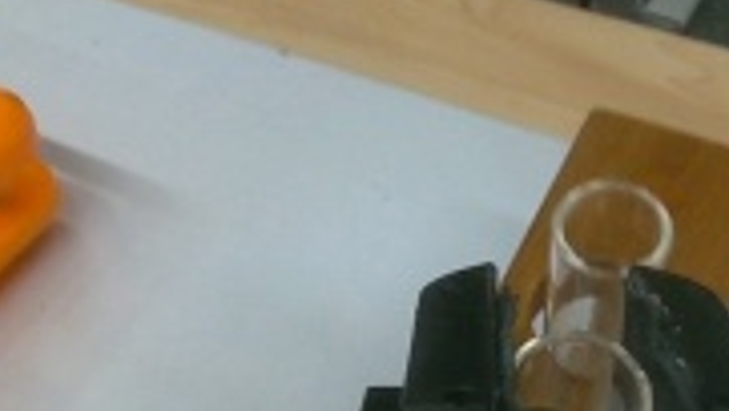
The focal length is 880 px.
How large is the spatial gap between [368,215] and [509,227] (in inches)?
1.66

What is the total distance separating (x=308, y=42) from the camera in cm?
35.9

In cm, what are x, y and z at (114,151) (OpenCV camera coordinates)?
(-7.8, -1.6, 29.2)

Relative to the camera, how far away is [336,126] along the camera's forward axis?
0.958 ft

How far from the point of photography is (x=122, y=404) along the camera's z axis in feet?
0.742

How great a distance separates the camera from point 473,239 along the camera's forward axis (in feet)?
0.831

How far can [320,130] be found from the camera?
29.1 centimetres

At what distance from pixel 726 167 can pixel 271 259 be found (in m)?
0.141

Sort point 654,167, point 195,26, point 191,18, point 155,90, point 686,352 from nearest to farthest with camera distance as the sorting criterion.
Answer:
point 686,352
point 654,167
point 155,90
point 195,26
point 191,18

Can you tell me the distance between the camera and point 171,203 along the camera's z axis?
0.899 ft

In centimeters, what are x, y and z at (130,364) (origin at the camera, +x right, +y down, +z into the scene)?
(-6.0, 4.2, 23.4)

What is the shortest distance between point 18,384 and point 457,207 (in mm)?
129

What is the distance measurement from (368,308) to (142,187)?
0.280 ft

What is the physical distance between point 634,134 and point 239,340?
12.5cm

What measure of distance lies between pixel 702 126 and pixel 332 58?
14.2cm

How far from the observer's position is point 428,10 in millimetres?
368

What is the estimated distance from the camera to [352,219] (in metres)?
0.264

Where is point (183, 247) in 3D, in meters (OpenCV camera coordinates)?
(-0.051, 0.013, 0.261)

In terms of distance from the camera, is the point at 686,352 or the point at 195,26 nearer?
the point at 686,352

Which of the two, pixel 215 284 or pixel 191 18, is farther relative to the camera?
pixel 191 18

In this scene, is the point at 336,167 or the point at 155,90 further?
the point at 155,90

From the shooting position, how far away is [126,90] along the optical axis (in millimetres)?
313

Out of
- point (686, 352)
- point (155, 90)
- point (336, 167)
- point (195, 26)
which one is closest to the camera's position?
point (686, 352)
